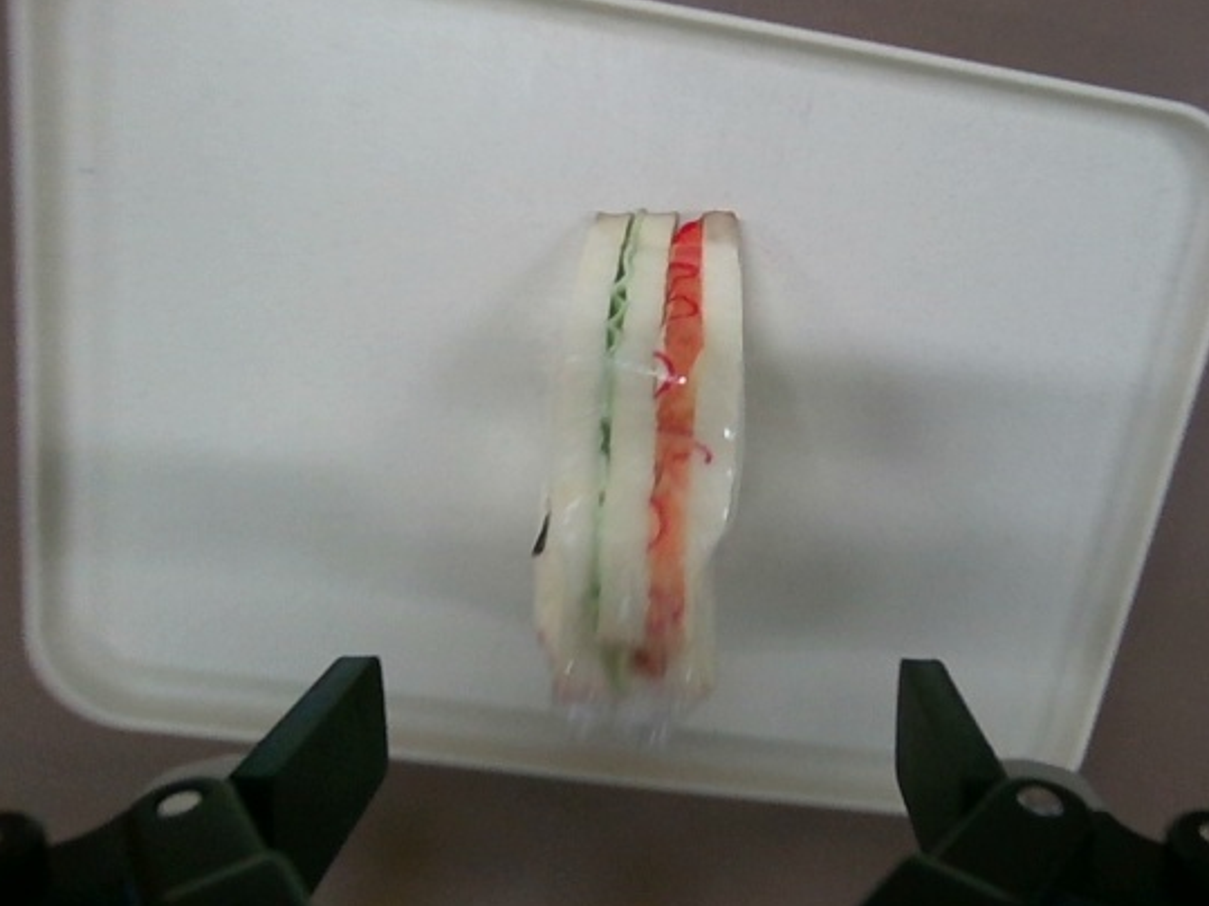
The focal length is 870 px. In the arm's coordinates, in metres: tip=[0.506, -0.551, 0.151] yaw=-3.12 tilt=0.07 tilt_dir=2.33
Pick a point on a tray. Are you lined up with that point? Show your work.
Tray: pixel (281, 292)
Where the gripper would land: (652, 553)
Error right in the image ≈ -0.122 m
Error up in the image ≈ 0.060 m
Image right, in the arm's axes = (cos(yaw), sin(yaw)) = (cos(-3.12), sin(-3.12)) = (-1.000, -0.022)
Image up, in the arm's axes = (-sin(yaw), cos(yaw)) = (0.022, -1.000)
Move = error right × image right + error up × image up = -0.122 × (-1.000, -0.022) + 0.060 × (0.022, -1.000) = (0.123, -0.057) m
Target = tip + move = (0.506, -0.551) + (0.123, -0.057) = (0.629, -0.608) m
Distance to move = √(0.123² + (-0.057)²) = 0.136 m
Lined up (within 0.02 m)? 0.136 ≥ 0.02, so no
